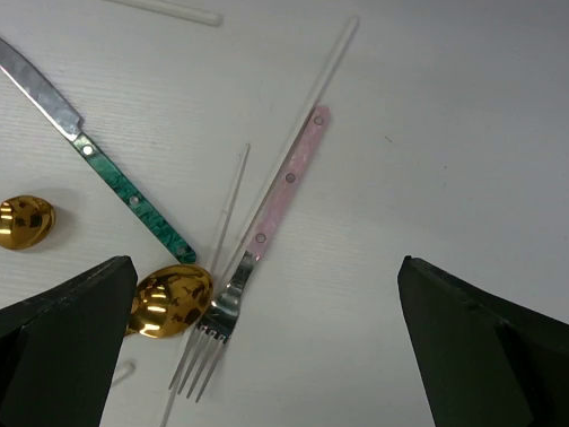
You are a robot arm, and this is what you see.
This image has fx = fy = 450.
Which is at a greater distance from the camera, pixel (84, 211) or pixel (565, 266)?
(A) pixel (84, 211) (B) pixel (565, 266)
B
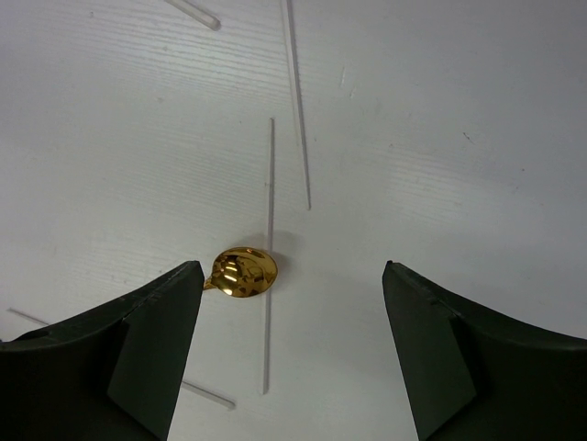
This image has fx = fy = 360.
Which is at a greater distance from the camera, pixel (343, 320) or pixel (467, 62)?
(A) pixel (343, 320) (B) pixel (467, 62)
A
